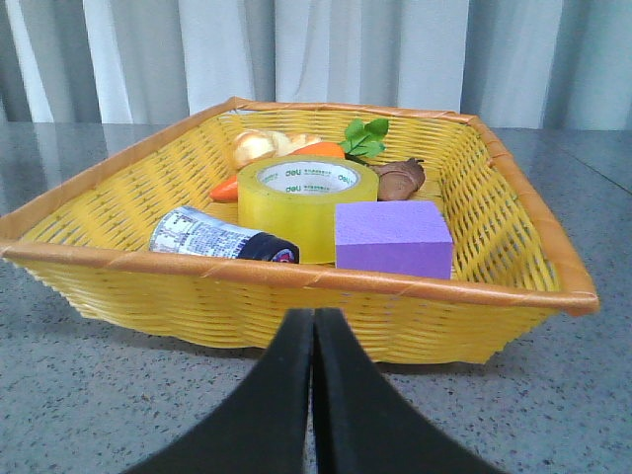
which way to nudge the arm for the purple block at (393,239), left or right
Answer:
right
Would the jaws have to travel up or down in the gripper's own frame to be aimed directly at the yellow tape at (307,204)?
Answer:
down
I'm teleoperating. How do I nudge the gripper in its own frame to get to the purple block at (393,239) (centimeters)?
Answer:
right by 3.9cm; down by 2.6cm; forward by 14.1cm
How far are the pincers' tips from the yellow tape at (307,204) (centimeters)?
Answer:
21.7cm
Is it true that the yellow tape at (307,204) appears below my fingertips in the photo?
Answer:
no
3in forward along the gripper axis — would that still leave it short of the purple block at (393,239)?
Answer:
yes
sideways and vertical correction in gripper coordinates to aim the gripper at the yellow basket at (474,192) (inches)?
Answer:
right by 5.0in; down by 1.7in
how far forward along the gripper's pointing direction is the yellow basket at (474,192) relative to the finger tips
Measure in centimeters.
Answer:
28.9cm
